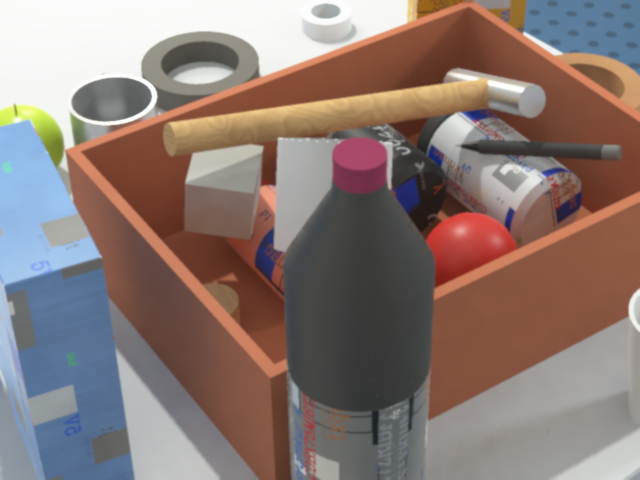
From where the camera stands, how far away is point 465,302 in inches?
38.42

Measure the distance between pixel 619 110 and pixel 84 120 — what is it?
1.465 feet

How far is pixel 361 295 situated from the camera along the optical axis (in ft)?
2.543

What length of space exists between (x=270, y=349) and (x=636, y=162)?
33.1 centimetres

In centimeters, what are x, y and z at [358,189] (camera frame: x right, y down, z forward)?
(2.1, -2.7, 75.8)

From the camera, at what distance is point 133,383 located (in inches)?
41.88

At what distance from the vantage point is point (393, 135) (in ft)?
3.850

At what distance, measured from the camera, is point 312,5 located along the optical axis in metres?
1.451

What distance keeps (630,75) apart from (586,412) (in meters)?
0.424

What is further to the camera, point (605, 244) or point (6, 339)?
point (605, 244)

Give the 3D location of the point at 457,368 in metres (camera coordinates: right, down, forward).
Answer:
(0.099, 0.093, 1.015)

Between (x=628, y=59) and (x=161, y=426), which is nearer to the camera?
(x=161, y=426)

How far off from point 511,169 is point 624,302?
0.460 feet

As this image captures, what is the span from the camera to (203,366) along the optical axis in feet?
3.287

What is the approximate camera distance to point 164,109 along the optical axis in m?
1.341

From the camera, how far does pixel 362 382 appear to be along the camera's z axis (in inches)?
31.95

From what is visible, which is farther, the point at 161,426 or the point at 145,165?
the point at 145,165
